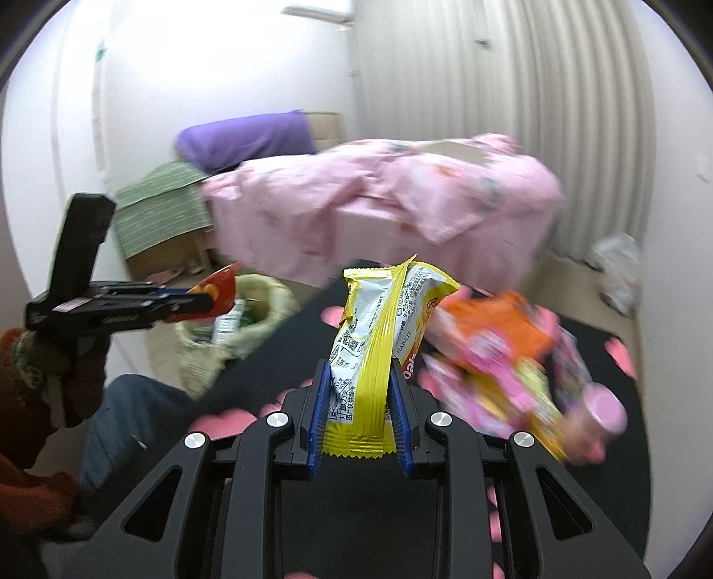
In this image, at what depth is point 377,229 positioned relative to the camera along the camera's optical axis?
0.595m

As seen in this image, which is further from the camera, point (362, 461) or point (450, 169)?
point (450, 169)

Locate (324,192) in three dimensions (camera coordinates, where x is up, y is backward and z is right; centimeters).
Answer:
(27.5, -66.7, -8.3)

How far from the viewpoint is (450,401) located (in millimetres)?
240

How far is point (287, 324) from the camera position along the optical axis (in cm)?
37.2

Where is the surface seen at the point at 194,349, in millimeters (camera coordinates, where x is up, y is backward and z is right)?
(-75, -357, -244)

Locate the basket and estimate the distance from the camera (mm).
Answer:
(240,333), 370 mm

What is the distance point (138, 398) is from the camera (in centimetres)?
34.8

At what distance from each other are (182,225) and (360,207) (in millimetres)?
1418

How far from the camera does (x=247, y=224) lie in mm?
1132

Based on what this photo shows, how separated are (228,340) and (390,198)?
43.6cm

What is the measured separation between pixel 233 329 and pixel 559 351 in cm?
51.5

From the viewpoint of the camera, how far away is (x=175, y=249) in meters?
1.723

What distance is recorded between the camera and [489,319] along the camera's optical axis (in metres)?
0.309

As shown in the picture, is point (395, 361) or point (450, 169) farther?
point (450, 169)

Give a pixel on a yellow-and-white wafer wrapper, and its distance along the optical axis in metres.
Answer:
[379,339], 0.119 metres

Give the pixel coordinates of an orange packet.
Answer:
(502, 327)

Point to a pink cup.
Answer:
[604,412]

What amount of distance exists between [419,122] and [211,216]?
195.0 cm

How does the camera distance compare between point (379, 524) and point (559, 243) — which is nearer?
point (379, 524)

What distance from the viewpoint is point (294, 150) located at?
2.030m

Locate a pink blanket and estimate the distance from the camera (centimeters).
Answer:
(379, 201), 62.4 centimeters
